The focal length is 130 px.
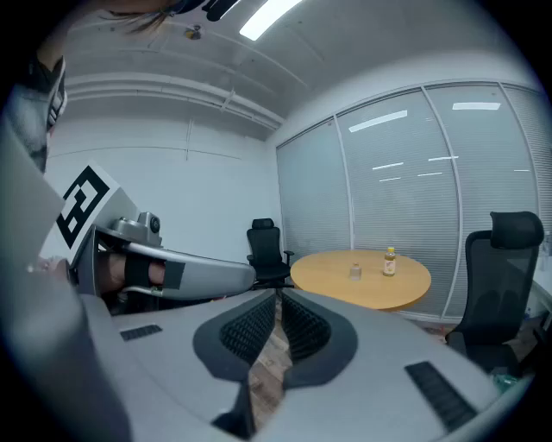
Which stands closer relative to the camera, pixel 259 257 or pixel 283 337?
pixel 283 337

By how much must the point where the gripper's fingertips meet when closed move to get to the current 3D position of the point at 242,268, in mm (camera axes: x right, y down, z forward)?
(-26, -13, 10)

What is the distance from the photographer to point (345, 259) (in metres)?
1.033

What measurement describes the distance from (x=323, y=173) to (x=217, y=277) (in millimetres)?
1679

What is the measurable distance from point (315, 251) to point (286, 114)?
220.8 centimetres

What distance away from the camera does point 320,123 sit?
4.657 ft

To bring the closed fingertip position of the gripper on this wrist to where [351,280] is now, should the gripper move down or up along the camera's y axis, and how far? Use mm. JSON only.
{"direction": "down", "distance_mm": 273}

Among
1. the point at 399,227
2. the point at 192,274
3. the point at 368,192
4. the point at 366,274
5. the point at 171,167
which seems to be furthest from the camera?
the point at 171,167

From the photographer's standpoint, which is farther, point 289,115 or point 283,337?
point 289,115

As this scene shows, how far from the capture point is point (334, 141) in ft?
4.419

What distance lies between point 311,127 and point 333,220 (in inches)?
50.99

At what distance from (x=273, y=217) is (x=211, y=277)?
2095 millimetres

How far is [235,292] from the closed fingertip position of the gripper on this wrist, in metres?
0.034

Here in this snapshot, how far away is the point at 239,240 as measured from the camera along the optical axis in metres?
1.881

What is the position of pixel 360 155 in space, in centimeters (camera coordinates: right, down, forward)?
(87.0, -73.6, 117.2)

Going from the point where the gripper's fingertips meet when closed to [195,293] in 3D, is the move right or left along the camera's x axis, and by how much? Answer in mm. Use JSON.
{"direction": "left", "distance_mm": 62}

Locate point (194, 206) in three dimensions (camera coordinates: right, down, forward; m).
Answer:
(-1.067, -0.227, 1.483)

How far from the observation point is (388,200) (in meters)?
1.035

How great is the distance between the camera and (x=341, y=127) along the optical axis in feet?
4.125

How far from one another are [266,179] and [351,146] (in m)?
1.403

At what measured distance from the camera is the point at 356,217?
128.6 centimetres

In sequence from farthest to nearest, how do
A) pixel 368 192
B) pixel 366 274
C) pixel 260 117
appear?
1. pixel 260 117
2. pixel 368 192
3. pixel 366 274

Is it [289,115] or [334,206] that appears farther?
[289,115]

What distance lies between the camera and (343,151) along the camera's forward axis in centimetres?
128.8

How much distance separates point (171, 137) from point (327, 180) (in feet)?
6.862

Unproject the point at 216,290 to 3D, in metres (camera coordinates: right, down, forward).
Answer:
(-0.054, 0.056, 0.099)

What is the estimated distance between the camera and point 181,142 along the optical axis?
4.327ft
